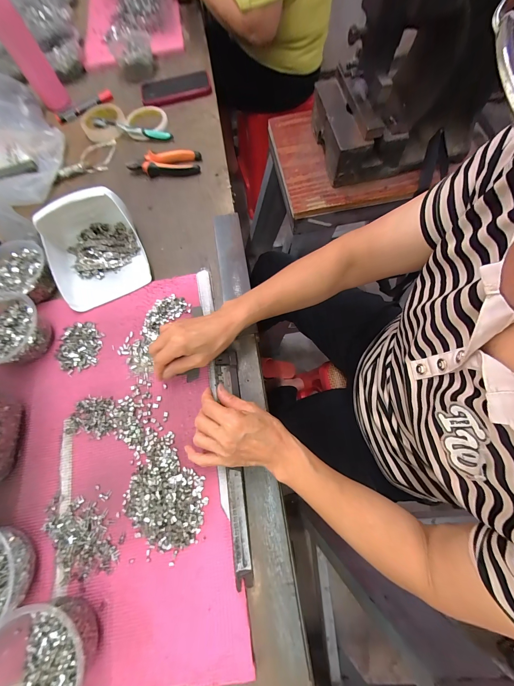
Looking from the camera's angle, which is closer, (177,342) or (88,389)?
(177,342)

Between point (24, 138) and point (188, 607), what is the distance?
91.3 cm

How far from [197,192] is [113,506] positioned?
558 millimetres

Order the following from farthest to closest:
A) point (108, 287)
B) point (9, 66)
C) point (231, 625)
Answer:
point (9, 66)
point (108, 287)
point (231, 625)

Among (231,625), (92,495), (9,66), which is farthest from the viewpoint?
(9,66)

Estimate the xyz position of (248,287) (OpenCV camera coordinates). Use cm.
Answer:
(-1.4, -9.6, 45.4)

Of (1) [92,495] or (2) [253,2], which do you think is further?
(2) [253,2]

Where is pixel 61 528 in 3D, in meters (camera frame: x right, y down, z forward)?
(-0.255, 0.242, 0.342)

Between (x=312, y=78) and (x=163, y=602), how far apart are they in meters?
1.529

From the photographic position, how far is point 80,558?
0.330 meters

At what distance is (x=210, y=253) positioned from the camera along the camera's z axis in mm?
478

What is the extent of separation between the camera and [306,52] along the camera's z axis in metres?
0.825

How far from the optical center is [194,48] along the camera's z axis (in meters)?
0.698

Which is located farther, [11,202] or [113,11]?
[113,11]

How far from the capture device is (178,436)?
371 millimetres

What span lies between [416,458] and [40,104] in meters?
1.078

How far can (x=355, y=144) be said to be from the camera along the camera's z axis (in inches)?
19.02

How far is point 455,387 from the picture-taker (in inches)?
9.70

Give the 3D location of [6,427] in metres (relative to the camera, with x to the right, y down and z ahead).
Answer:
(-0.338, 0.114, 0.354)

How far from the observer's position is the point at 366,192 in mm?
540

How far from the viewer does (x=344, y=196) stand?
1.775 ft

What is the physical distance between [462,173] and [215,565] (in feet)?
1.658

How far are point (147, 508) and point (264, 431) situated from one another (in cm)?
17.9
